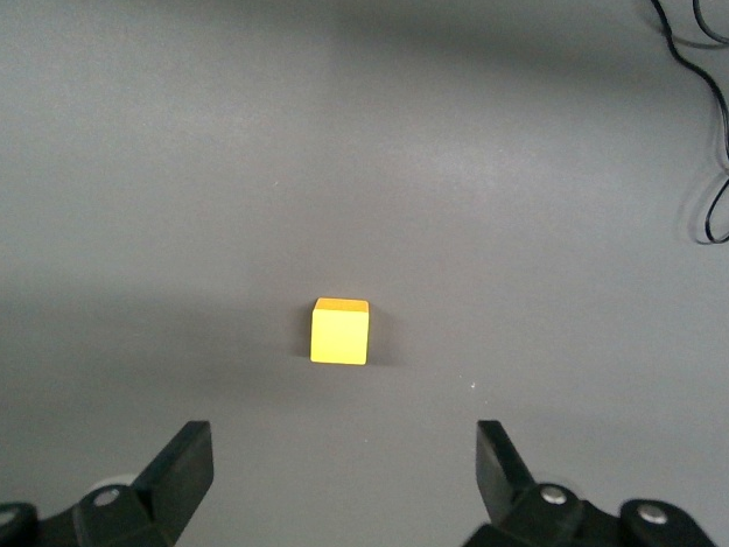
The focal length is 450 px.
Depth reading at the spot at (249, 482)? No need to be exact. about 48 centimetres
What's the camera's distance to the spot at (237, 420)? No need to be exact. about 47 centimetres
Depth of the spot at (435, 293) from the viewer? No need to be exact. about 45 centimetres
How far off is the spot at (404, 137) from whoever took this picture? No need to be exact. about 43 centimetres
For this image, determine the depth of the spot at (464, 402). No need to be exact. about 47 centimetres
